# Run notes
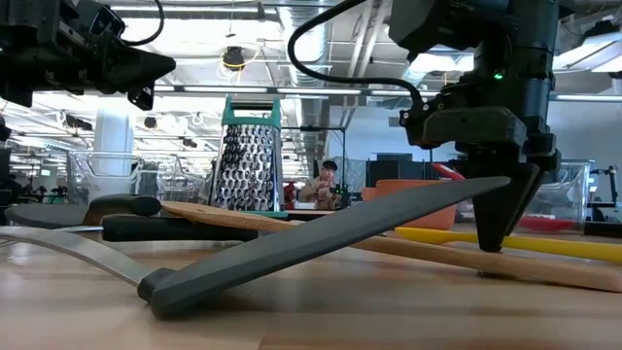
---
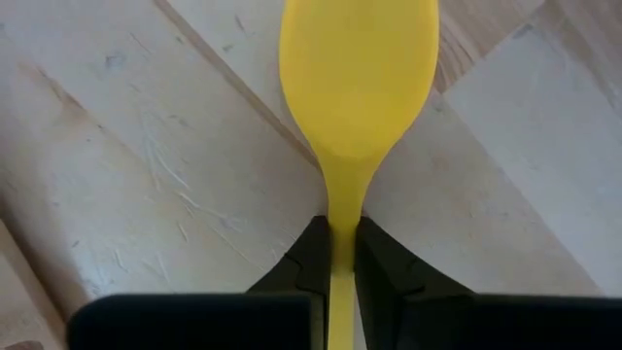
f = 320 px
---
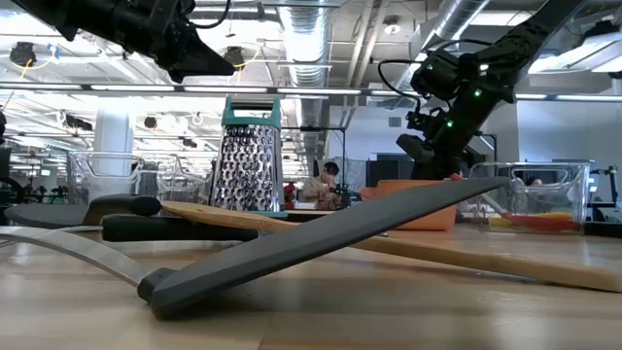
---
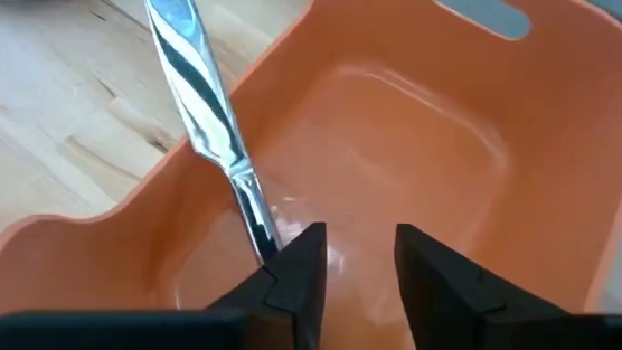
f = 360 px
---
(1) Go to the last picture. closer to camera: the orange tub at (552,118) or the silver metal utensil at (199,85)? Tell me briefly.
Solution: The nearer one is the silver metal utensil.
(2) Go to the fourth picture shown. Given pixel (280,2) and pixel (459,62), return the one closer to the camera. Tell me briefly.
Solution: Pretty sure it's pixel (459,62).
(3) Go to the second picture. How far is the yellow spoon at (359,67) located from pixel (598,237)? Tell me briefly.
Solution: Estimated: 4.1 in.
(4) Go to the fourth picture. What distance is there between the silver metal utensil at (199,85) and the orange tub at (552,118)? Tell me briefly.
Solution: Best guess: 5.9 in.
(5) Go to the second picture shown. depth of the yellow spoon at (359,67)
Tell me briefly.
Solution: Approximately 3.4 in.
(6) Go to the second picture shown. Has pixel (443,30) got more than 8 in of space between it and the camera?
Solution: No.
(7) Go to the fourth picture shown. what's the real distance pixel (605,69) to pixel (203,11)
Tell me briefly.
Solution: It comes to 8.7 in.
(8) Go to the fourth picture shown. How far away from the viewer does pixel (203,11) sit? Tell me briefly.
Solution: Close to 9.4 in.
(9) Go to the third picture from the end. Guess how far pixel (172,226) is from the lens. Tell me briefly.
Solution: It's roughly 4.4 in from the lens.
